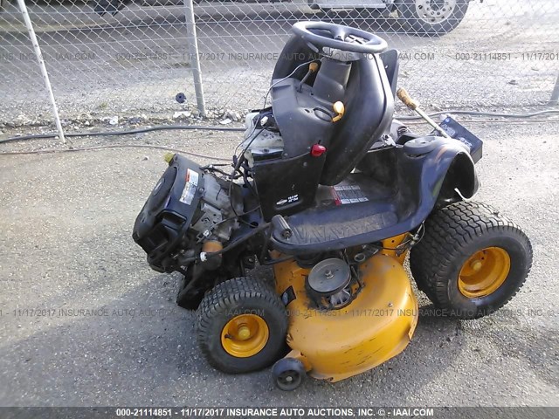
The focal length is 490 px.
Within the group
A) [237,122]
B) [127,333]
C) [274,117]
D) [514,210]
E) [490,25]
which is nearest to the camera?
[274,117]

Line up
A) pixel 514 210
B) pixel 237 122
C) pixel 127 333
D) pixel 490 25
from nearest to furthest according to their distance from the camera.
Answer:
pixel 127 333
pixel 514 210
pixel 237 122
pixel 490 25

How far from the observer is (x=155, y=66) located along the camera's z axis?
623 cm

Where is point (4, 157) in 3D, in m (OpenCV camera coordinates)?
(-2.46, -0.47, 4.42)

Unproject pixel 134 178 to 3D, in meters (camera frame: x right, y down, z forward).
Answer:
(-1.19, -0.26, 4.07)

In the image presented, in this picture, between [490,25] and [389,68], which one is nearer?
[389,68]

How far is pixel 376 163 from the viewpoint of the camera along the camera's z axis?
2.66 meters

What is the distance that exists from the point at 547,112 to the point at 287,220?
3.91 meters

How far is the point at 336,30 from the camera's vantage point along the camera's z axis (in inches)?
93.9

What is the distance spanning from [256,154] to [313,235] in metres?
0.48

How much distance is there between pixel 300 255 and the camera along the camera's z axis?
234 cm

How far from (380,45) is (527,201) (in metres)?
2.19

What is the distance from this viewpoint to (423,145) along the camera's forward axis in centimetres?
239

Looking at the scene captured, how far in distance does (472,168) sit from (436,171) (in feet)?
0.81

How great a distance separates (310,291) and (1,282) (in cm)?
202

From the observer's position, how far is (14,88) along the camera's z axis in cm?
574

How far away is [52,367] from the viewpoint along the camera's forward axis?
252 centimetres

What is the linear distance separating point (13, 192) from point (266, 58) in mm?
3695

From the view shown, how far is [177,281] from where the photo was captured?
3012mm

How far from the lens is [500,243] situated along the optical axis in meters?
2.45

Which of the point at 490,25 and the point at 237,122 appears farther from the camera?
the point at 490,25

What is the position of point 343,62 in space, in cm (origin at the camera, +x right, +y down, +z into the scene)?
(30, -68, 227)
